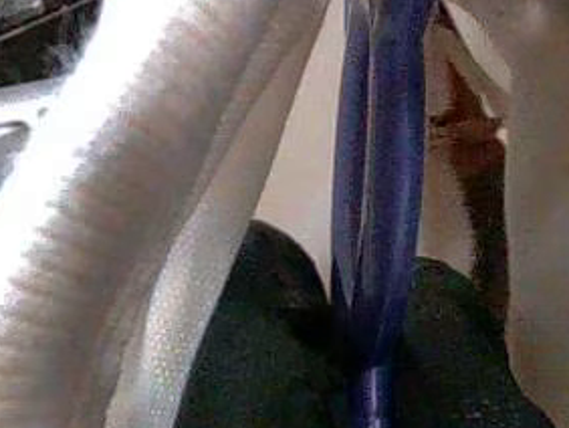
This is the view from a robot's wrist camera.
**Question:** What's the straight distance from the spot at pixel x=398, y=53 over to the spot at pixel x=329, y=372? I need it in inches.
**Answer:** 1.1 inches

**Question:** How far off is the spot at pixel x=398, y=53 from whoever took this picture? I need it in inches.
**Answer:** 2.7 inches

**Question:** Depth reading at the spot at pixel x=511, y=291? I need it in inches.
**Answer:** 3.8 inches

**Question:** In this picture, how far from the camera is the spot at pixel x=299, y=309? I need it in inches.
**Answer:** 3.1 inches

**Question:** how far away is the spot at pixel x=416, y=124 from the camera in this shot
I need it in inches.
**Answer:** 2.8 inches

